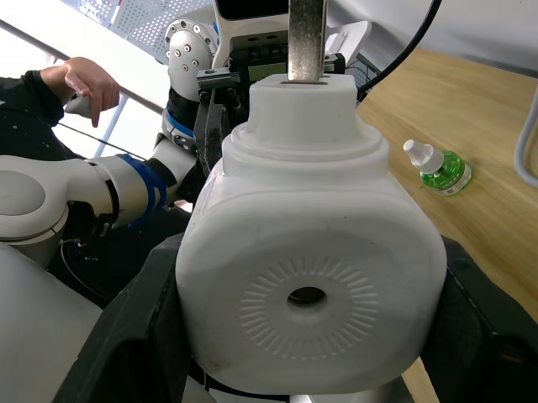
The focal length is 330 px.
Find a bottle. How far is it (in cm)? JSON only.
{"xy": [445, 172], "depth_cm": 35.3}
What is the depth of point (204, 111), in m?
0.17
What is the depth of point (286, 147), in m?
0.07
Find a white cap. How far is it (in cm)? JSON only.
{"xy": [426, 157], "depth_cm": 34.5}
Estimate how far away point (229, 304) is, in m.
0.07
